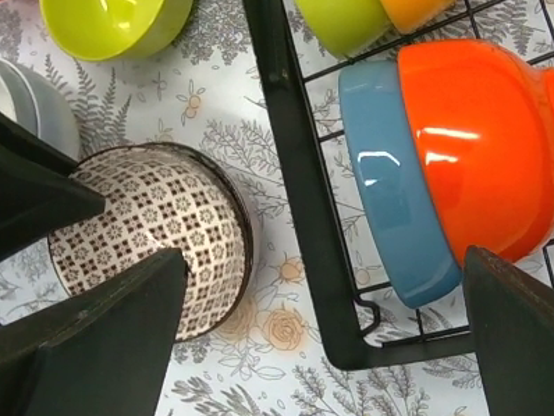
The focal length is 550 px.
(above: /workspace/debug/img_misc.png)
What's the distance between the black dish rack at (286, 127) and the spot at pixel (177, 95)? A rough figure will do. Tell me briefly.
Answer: Around 14 centimeters, point to point.
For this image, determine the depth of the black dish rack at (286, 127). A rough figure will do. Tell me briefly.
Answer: Close to 29 centimeters.
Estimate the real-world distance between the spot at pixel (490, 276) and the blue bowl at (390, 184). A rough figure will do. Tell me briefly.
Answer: About 8 centimeters.
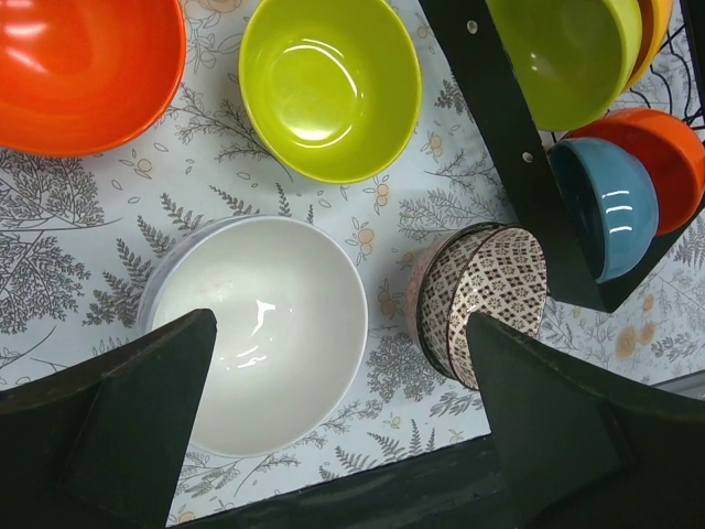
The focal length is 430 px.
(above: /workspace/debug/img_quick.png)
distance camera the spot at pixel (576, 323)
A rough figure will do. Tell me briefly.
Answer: It's roughly 45 centimeters from the lens.
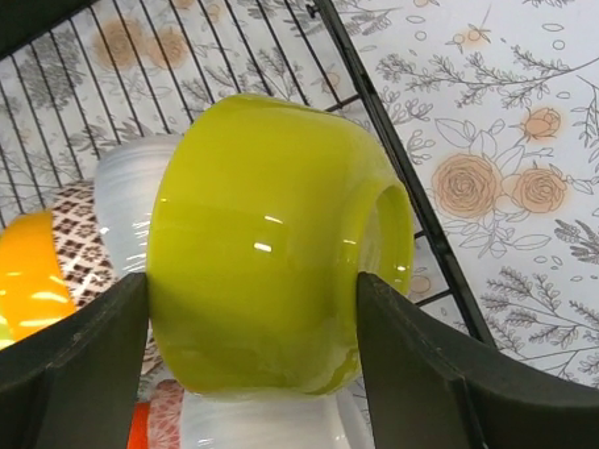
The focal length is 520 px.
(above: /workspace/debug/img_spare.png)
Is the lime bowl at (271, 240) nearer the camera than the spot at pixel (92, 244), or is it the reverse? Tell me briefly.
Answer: The lime bowl at (271, 240) is nearer.
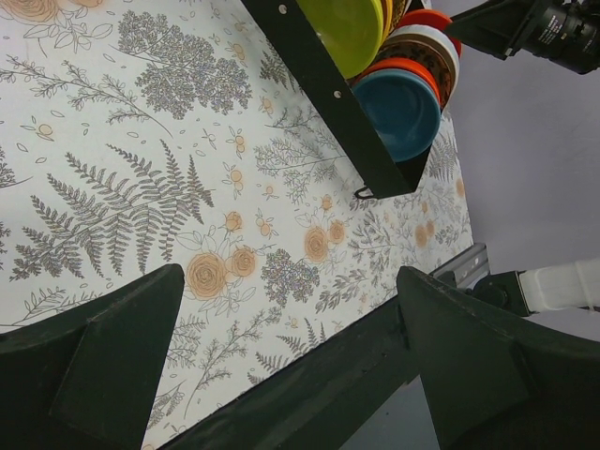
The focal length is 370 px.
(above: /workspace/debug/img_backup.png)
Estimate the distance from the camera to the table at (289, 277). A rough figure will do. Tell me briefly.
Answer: About 39 centimeters from the camera.
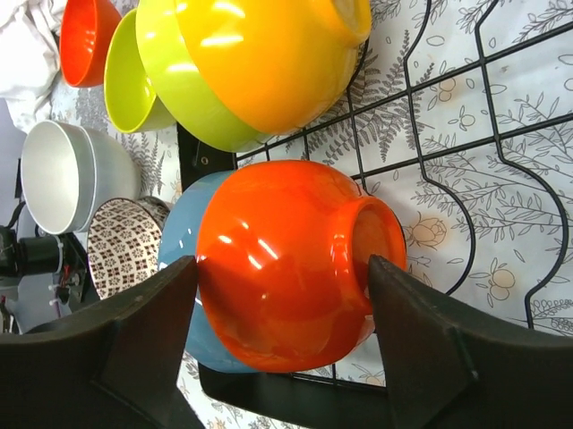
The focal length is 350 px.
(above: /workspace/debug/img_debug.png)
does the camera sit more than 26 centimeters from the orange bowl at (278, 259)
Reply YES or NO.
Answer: NO.
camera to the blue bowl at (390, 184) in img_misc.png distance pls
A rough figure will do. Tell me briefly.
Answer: Around 20 centimeters.
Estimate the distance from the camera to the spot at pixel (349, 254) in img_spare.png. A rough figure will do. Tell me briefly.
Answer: Roughly 15 centimeters from the viewpoint.
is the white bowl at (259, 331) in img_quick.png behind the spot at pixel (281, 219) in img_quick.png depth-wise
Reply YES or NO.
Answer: YES.
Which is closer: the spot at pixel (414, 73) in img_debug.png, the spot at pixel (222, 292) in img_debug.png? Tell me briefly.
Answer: That's the spot at pixel (222, 292) in img_debug.png.
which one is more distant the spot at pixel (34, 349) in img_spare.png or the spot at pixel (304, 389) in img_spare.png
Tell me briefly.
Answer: That would be the spot at pixel (304, 389) in img_spare.png.
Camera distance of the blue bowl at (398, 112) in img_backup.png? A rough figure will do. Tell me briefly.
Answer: About 44 centimeters.
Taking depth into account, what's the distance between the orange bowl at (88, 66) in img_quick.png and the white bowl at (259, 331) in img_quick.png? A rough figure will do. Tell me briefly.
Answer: Just about 16 centimeters.
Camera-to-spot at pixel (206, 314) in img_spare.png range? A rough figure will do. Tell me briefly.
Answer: It's about 14 centimeters away.
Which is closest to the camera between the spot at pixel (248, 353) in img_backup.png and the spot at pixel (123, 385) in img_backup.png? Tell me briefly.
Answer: That's the spot at pixel (123, 385) in img_backup.png.
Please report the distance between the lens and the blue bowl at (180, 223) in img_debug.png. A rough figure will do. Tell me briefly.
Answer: That's 16 centimeters.
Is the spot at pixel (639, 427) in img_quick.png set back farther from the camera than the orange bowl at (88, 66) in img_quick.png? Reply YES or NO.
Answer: NO.
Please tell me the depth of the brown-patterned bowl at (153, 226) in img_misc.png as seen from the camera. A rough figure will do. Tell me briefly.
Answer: 30 centimeters from the camera.
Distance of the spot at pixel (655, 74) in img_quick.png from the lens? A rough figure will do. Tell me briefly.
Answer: It's about 42 centimeters away.
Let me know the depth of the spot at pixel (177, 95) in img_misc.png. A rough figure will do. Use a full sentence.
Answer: The spot at pixel (177, 95) in img_misc.png sits about 39 centimeters away.
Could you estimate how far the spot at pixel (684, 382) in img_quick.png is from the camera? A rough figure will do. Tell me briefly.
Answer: It's 57 centimeters away.
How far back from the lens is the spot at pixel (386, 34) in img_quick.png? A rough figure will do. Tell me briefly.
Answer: Roughly 26 centimeters.
